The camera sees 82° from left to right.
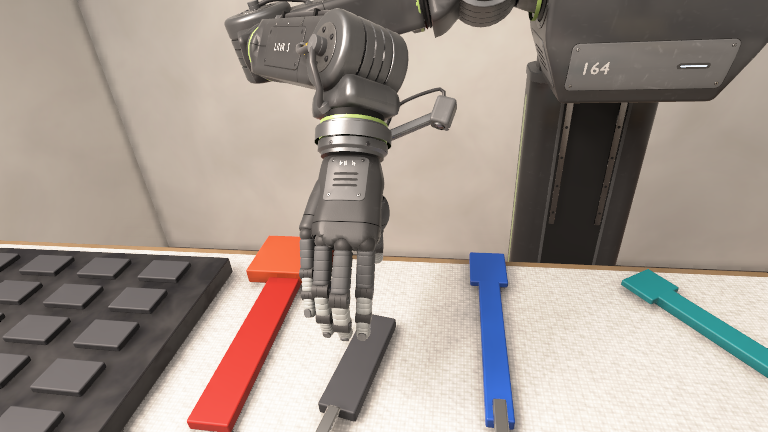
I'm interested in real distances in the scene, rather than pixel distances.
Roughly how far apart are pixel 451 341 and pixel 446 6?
16.30 inches

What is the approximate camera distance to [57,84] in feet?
4.615

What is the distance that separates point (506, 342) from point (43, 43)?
161.7 cm

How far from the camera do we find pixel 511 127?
57.99 inches

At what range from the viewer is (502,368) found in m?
0.414

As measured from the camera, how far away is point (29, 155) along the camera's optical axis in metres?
1.321

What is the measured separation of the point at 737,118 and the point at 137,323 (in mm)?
1663

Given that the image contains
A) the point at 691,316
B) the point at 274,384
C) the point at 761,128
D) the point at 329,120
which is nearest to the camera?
the point at 329,120

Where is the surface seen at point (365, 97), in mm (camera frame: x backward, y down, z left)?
(-352, -94, 15)

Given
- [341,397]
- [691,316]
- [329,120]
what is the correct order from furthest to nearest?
1. [691,316]
2. [341,397]
3. [329,120]

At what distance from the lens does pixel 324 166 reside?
0.370m

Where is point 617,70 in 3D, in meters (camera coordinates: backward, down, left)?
(-0.579, -0.191, -0.306)

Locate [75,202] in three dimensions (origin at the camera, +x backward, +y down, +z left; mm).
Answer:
(-1486, -45, 1037)

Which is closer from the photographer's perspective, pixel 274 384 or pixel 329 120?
pixel 329 120

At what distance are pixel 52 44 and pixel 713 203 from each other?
222.0 cm

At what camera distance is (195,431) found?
0.390 metres

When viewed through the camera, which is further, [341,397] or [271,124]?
[271,124]

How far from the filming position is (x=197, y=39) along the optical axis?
1.476 metres

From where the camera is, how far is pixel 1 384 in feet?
1.347

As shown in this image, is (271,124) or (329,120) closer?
(329,120)

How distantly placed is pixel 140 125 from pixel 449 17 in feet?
4.882

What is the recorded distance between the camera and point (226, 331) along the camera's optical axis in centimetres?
49.3

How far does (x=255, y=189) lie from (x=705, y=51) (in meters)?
1.511
